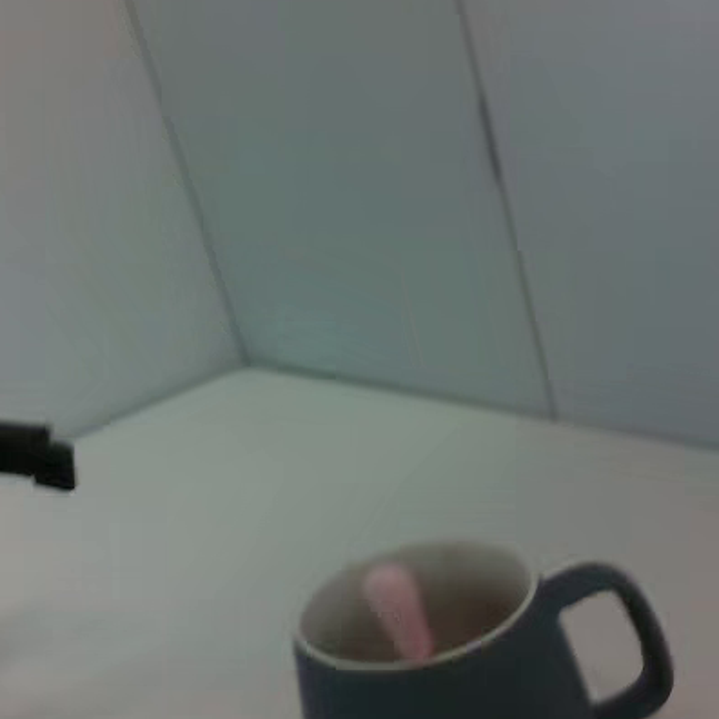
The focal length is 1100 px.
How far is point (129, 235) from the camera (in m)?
0.97
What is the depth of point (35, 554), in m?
0.71
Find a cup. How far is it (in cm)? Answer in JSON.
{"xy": [469, 679], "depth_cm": 31.1}
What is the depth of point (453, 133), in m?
0.67
